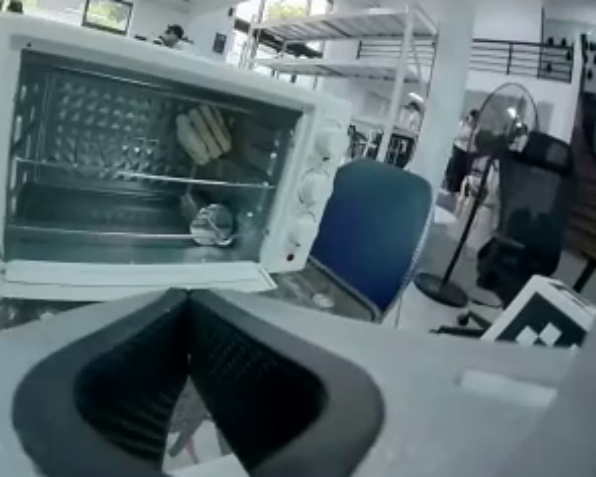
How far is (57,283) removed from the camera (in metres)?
0.248

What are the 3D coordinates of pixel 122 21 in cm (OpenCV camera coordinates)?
(-254.0, -326.6, 329.1)

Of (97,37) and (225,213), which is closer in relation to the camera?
(97,37)

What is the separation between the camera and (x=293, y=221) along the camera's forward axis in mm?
426

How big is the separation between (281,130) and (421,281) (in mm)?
2211

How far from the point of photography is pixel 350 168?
95.1 centimetres

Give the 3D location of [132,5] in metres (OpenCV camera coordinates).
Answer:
(-2.378, -3.551, 3.263)

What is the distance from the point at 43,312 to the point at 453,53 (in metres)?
2.915

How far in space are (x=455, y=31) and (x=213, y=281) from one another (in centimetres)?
280.6

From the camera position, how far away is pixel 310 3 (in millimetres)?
4465

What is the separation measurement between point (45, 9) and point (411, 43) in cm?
485.0

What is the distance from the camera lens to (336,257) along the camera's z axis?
2.924 ft

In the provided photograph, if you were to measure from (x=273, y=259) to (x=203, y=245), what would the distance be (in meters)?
0.103

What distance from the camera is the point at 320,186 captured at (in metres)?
0.404

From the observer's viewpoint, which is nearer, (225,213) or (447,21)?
(225,213)

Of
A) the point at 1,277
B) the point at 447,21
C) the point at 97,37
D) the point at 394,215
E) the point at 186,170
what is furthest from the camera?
the point at 447,21

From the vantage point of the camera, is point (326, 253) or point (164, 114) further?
point (326, 253)

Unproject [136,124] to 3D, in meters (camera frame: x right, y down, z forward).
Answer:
(-0.269, -0.187, 0.442)

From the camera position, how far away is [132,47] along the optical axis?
0.195m

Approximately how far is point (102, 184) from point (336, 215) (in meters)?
0.642

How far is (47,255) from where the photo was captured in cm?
26.5

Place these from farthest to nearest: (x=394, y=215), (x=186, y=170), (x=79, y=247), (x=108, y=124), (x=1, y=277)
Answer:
(x=394, y=215) → (x=186, y=170) → (x=108, y=124) → (x=79, y=247) → (x=1, y=277)

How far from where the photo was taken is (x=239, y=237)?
463mm
